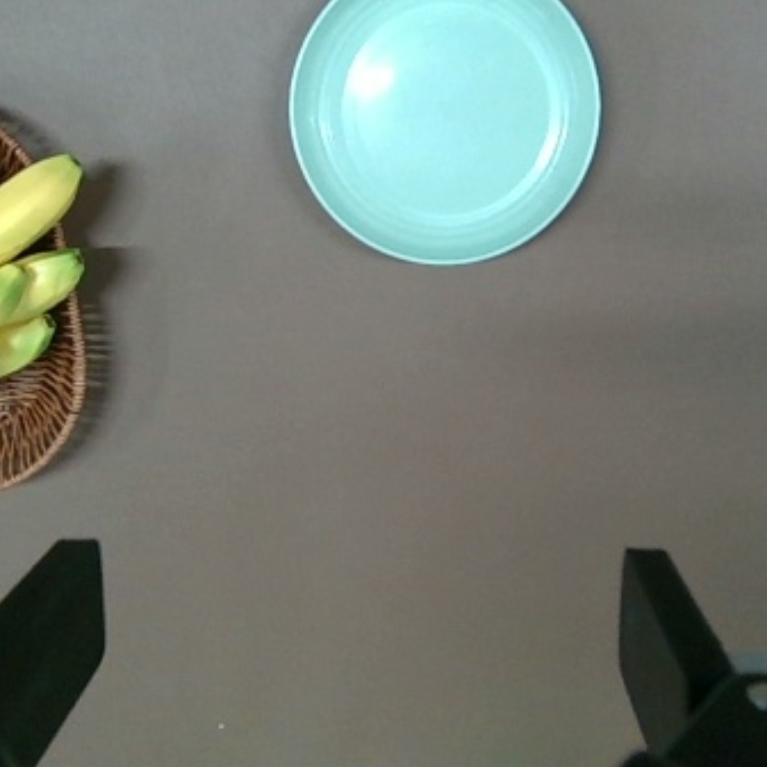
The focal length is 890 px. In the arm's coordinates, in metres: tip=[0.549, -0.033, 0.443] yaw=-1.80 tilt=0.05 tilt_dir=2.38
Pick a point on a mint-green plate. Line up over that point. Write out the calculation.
Mint-green plate: at (444, 108)
Going straight down, the gripper lands at: (422, 267)
Error right in the picture ≈ 0.017 m
Error up in the picture ≈ 0.108 m
Picture right, in the arm's axes = (cos(yaw), sin(yaw)) = (cos(-1.80), sin(-1.80)) = (-0.227, -0.974)
Picture up, in the arm's axes = (-sin(yaw), cos(yaw)) = (0.974, -0.227)
Move = error right × picture right + error up × picture up = 0.017 × (-0.227, -0.974) + 0.108 × (0.974, -0.227) = (0.101, -0.041) m
New position = tip + move = (0.549, -0.033) + (0.101, -0.041) = (0.650, -0.074) m
Distance to move = √(0.101² + (-0.041)²) = 0.109 m
Lined up to begin with (within 0.02 m)? 0.109 ≥ 0.02, so no
